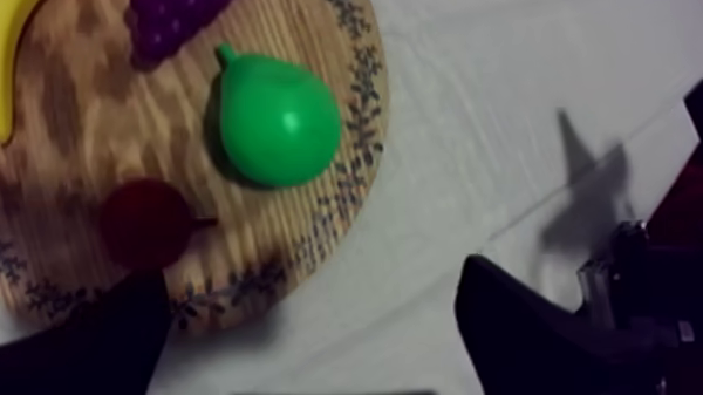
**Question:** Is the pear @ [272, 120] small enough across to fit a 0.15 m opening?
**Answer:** Yes.

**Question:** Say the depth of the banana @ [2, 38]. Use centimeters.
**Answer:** Roughly 21 cm from the viewpoint.

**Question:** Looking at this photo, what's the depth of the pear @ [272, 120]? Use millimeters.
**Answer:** Roughly 228 mm from the viewpoint.

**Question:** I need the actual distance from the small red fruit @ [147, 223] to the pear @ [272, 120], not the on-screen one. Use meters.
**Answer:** roughly 0.08 m

